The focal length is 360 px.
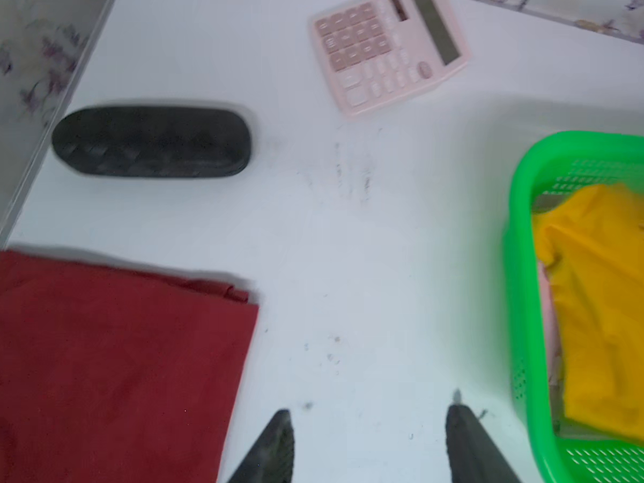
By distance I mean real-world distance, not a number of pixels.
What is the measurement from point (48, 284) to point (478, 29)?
48.7 centimetres

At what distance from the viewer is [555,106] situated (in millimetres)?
371

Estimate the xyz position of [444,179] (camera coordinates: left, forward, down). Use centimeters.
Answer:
(-12.8, 35.6, -6.0)

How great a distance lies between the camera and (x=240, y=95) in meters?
0.38

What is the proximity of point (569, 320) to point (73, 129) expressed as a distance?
0.45 metres

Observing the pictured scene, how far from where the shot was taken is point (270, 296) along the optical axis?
0.34 meters

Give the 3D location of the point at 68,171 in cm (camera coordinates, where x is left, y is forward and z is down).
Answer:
(22.6, 36.5, -6.2)

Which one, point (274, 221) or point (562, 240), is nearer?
point (562, 240)

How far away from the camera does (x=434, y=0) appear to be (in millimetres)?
355

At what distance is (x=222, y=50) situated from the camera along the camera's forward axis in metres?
0.39

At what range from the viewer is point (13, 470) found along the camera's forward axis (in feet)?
1.01

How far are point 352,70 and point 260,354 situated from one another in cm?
27.2

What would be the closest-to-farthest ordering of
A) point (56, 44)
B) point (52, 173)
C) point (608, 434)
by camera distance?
point (608, 434), point (52, 173), point (56, 44)

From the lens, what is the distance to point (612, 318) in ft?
0.87

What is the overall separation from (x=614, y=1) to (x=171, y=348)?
1.980 feet

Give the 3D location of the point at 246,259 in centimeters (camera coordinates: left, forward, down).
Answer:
(6.5, 34.5, 1.4)

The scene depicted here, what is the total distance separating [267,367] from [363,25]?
33.2 centimetres

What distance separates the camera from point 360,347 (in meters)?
0.33

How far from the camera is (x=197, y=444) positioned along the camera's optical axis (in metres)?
0.30

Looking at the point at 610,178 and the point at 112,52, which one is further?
the point at 112,52

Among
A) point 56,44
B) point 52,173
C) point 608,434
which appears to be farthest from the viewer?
point 56,44

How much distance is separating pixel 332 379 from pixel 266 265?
0.11 metres
